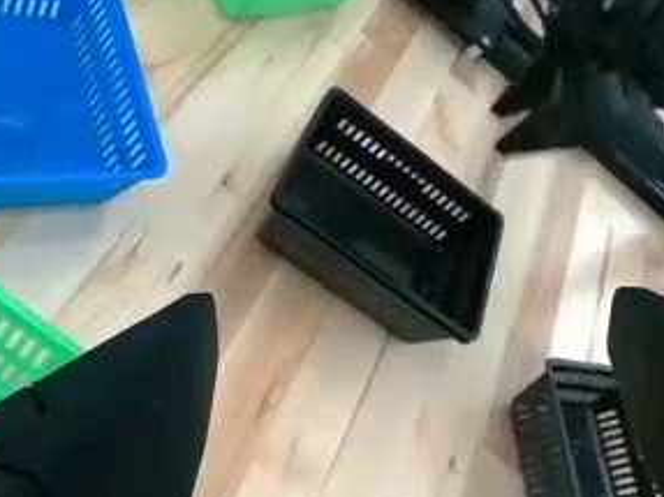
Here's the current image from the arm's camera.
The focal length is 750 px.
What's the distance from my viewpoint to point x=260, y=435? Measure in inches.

~16.9 in

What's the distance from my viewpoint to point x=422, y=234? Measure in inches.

~22.0 in

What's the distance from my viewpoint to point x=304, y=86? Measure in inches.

~22.7 in

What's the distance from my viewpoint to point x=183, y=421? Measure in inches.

~3.6 in

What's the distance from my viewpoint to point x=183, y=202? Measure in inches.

~18.4 in

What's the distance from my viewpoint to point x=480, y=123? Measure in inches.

~27.0 in

